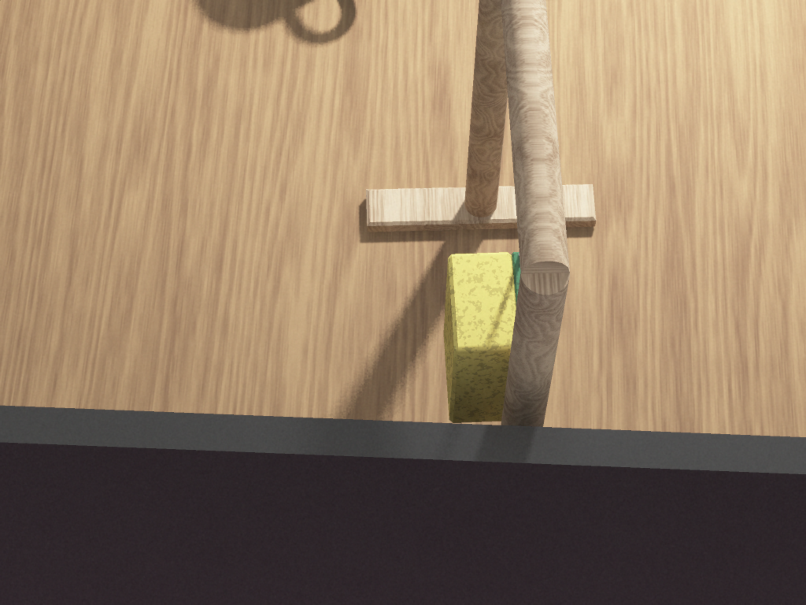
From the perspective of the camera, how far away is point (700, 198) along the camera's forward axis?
131.1cm

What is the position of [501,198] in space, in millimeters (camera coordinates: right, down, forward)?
(69, -73, 1296)

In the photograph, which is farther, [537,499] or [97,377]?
[97,377]

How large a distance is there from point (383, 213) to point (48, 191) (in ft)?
0.79

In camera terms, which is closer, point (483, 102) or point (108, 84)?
point (483, 102)

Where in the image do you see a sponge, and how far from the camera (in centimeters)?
[479, 332], 95.8 centimeters

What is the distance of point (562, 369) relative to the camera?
4.086ft

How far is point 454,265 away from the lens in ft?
3.21

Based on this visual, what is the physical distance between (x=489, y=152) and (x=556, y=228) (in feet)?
1.20

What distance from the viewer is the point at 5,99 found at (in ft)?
4.42

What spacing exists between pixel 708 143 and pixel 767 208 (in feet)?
0.22

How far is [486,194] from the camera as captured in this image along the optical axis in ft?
4.14

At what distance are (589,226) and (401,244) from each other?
0.436 feet

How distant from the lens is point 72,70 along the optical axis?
4.464 ft

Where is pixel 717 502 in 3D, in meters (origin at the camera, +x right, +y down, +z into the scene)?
(0.160, 0.101, 0.940)

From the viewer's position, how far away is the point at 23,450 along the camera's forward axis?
917 millimetres

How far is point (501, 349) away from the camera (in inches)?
37.61

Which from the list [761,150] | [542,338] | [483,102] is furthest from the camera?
[761,150]
